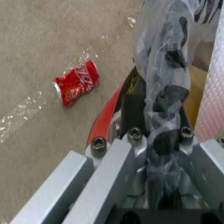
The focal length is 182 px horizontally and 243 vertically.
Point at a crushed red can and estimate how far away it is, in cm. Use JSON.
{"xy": [76, 82], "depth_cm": 51.2}
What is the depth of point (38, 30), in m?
0.579
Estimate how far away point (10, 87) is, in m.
0.492
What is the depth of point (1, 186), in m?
0.408
